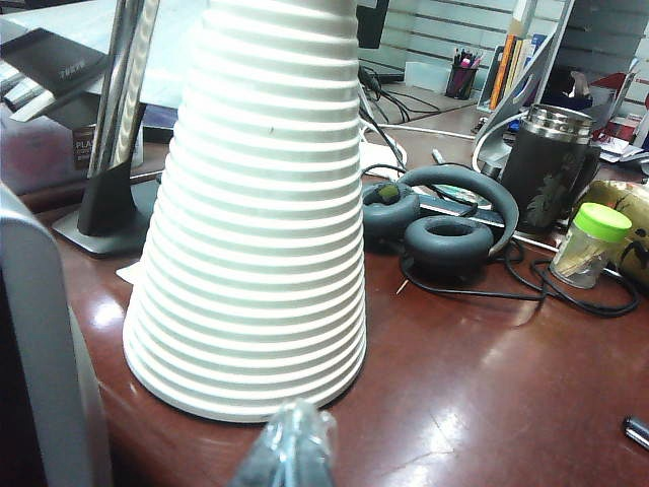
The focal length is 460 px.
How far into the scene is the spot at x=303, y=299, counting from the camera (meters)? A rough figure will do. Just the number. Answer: 0.26
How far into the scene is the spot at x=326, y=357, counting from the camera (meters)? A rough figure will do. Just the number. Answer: 0.28
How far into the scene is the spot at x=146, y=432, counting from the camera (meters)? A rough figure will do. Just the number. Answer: 0.26
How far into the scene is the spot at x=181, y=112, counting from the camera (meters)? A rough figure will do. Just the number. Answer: 0.25
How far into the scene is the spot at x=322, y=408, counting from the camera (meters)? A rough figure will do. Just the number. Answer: 0.29
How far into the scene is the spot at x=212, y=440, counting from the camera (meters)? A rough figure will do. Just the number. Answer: 0.26
